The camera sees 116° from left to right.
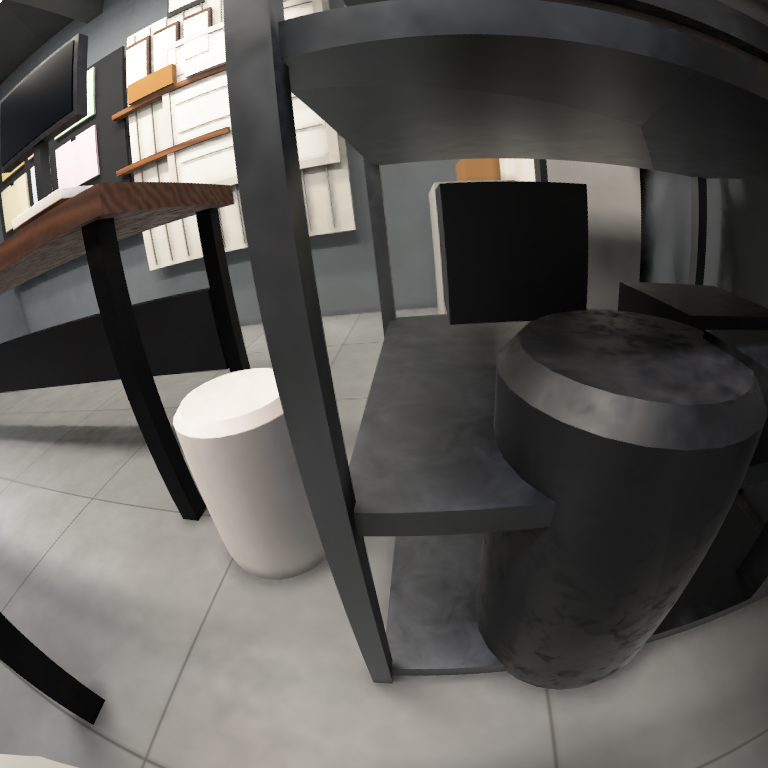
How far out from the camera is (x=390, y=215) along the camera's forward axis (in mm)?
2171

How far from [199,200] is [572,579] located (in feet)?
3.428

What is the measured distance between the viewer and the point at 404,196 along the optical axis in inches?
83.14

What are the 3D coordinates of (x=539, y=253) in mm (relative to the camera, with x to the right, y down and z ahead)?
(237, -199, 524)

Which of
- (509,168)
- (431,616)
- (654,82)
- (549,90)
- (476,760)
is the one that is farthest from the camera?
(509,168)

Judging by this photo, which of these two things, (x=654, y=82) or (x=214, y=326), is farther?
(x=214, y=326)

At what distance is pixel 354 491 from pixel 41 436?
1.925 meters

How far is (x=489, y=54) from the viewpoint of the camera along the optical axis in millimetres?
179

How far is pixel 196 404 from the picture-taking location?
58.9 centimetres

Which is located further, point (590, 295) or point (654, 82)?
point (590, 295)

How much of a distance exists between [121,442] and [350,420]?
91.1 centimetres

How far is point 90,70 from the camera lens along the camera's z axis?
5.173 ft

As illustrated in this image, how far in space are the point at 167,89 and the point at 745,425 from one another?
301.3 cm

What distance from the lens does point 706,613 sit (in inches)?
15.49

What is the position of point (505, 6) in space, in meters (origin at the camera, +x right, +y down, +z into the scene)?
(0.072, -0.225, 0.138)

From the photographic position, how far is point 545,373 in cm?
29.1

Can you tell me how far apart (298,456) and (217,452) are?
0.327 meters

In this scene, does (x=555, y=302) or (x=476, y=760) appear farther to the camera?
(x=555, y=302)

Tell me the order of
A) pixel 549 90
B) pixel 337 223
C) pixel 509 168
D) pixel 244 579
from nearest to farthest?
pixel 549 90
pixel 244 579
pixel 509 168
pixel 337 223

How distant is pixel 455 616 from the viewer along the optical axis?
53.0 cm

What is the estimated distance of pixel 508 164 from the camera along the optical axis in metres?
1.235

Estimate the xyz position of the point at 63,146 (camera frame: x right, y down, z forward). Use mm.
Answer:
(-2597, -1924, 1856)

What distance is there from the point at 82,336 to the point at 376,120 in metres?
1.407
